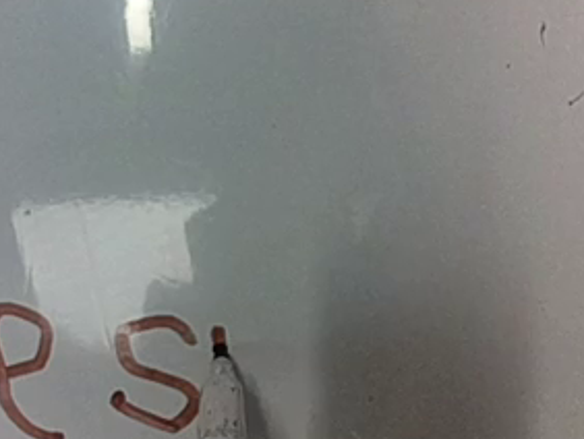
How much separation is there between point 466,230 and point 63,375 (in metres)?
0.092

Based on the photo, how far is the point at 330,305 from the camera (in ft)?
0.485

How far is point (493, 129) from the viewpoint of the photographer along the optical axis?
0.475 feet

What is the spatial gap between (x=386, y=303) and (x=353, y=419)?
26 millimetres

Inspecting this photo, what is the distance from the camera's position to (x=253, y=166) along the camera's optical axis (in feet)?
0.474

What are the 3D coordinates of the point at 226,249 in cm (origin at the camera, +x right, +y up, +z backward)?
(-1.3, -0.6, -14.6)

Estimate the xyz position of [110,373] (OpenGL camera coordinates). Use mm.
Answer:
(-39, -34, -148)

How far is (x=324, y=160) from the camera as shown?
0.475 feet

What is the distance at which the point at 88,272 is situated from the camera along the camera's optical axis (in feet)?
0.479

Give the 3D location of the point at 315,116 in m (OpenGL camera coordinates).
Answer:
(0.005, 0.021, -0.144)

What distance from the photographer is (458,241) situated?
0.147 metres

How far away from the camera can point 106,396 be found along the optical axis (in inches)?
5.87

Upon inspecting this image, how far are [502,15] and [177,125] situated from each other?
7.2 centimetres

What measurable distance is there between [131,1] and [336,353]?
0.085 metres

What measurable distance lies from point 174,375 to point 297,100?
63 millimetres

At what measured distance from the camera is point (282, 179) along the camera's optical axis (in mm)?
145

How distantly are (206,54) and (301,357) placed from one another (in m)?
0.066

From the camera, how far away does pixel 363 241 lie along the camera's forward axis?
0.147 m
